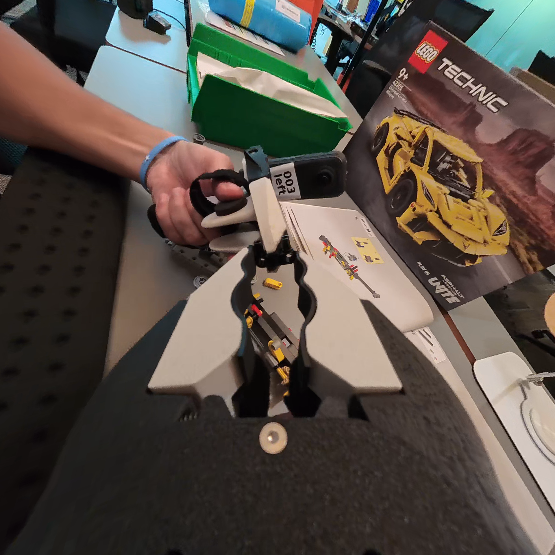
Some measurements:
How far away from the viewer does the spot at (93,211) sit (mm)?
Maybe 245 mm.
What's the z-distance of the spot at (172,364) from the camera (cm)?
Somewhere near 6.9 cm.
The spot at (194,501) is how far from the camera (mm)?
Looks like 41 mm.
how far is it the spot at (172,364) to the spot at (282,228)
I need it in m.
I'd say 0.103 m.
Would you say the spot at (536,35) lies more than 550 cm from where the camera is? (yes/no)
no
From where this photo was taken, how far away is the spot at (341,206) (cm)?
Roughly 48.5 cm.
